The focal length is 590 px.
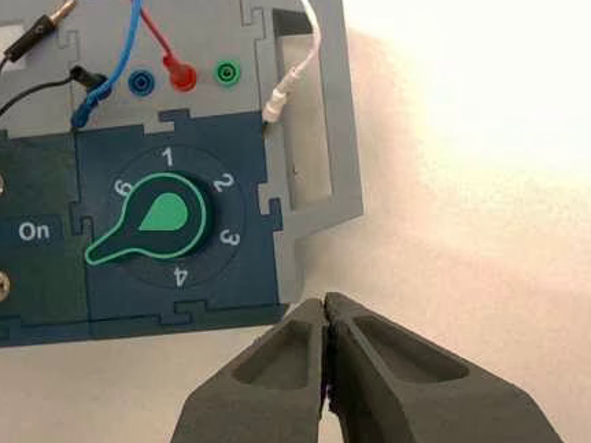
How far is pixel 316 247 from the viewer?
37.9cm

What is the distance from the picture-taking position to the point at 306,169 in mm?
350

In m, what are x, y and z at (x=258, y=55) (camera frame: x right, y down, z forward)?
(-0.019, -0.087, 0.304)

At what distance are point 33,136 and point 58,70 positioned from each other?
38 mm

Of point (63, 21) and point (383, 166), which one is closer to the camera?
point (63, 21)

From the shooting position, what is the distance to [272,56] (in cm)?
30.3

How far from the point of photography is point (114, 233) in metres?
0.28

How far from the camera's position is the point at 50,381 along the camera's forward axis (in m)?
0.38

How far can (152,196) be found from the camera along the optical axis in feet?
0.93

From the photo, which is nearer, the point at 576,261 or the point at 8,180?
the point at 8,180

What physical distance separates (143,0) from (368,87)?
0.15 metres

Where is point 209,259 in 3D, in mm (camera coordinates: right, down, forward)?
(-45, 20, 303)

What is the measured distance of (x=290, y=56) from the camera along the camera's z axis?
0.33 metres

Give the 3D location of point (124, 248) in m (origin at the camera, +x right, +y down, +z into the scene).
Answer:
(-0.084, 0.013, 0.285)

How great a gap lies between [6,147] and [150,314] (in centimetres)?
12.0

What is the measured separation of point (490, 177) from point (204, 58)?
0.20 meters

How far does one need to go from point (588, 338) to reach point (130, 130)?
1.008ft

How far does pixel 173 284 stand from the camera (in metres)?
0.30

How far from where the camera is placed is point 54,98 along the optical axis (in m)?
0.31

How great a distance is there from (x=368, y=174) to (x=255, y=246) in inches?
4.36

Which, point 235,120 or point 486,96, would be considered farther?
point 486,96
